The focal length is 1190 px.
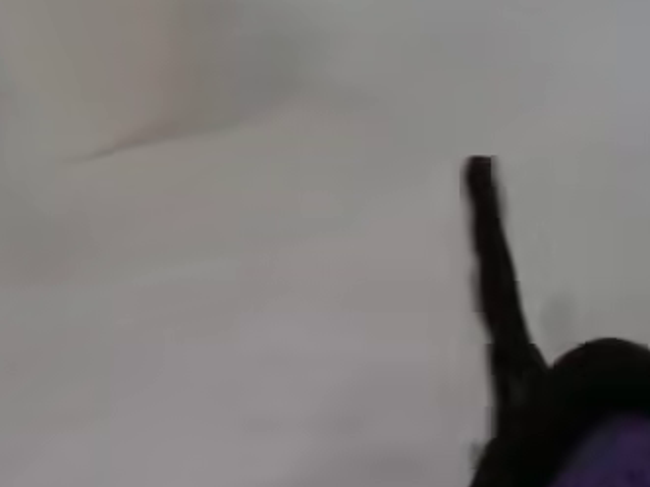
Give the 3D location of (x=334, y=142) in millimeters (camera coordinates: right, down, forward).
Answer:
(3, -30, 349)

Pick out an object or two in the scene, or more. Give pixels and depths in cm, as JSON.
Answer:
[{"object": "bare table", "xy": [132, 425], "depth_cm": 29.2}]

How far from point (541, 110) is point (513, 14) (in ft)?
0.155

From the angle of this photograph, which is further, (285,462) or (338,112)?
(338,112)

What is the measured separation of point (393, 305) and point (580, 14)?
128mm

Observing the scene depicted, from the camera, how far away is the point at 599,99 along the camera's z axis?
34.4 cm

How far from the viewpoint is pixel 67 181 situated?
0.353m

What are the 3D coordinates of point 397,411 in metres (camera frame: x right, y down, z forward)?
(0.017, 0.040, 0.282)

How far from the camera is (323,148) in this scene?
1.144ft

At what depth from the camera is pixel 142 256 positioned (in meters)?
0.328

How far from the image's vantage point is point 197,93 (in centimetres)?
36.7

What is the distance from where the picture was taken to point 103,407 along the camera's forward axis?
296 millimetres

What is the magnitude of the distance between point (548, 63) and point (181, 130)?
0.372ft

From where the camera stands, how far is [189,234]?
0.331m

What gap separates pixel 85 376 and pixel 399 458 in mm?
84

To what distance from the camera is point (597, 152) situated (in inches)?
13.01
